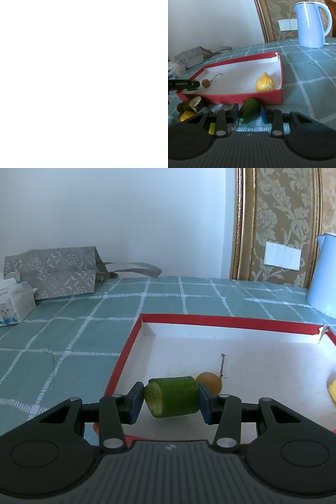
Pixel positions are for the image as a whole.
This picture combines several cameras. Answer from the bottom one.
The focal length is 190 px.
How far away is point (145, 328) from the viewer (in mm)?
283

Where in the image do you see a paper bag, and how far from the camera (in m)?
[53,271], 0.411 m

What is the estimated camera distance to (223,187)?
0.56 m

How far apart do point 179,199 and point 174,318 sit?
0.57 m

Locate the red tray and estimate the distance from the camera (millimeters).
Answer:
(224, 320), 275 millimeters

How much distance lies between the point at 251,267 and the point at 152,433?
66.7 centimetres

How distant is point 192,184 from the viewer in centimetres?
55.3

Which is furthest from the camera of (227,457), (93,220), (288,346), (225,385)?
(93,220)

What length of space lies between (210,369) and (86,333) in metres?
0.20

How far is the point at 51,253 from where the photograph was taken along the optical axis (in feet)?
1.27

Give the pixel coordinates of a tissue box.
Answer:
(4, 305)

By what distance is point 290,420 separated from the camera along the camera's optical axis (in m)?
0.07

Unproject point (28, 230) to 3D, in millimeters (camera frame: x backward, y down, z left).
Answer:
(-582, -464, 610)

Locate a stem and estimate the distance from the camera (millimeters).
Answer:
[221,370], 223 millimeters

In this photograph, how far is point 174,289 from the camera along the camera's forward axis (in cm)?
46.8

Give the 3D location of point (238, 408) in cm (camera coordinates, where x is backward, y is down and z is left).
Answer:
(-8.4, 3.5, -3.4)

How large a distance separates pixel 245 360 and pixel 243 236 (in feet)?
1.72

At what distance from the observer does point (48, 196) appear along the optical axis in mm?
520

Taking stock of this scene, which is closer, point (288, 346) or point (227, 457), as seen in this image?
point (227, 457)

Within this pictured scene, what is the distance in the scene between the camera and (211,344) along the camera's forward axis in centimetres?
26.7

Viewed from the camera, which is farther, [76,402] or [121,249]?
[121,249]
